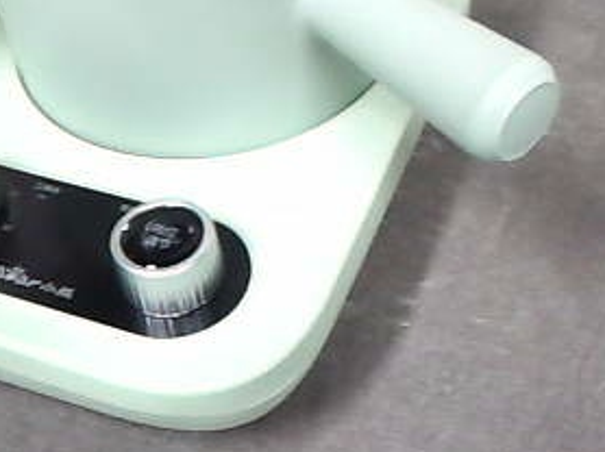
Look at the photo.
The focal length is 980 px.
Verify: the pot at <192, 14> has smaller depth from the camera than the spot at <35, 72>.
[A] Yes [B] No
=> [A]
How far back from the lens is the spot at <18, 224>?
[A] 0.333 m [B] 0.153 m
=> [A]
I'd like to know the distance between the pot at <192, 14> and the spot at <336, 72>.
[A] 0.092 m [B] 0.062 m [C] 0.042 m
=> [B]
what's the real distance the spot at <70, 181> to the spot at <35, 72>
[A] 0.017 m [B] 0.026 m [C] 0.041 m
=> [C]
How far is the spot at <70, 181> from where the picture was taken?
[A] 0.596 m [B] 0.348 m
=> [B]
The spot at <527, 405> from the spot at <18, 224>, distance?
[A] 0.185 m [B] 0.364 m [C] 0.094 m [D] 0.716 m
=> [A]
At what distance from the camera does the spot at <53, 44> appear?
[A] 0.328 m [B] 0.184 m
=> [A]
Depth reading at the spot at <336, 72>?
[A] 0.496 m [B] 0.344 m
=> [B]
